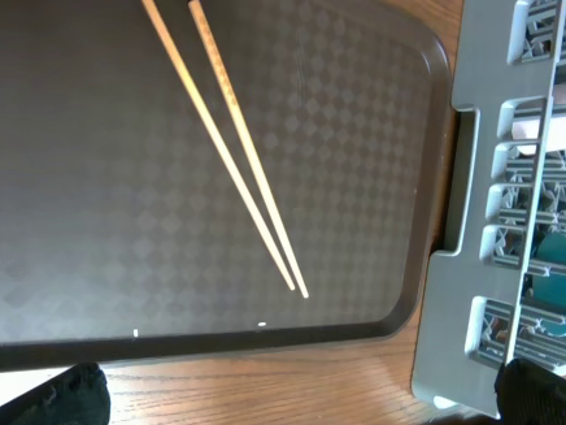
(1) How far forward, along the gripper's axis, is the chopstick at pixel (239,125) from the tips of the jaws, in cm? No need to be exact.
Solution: 25 centimetres
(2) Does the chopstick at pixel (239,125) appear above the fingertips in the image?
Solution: yes
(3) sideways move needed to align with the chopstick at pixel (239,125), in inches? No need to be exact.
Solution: left 2 inches
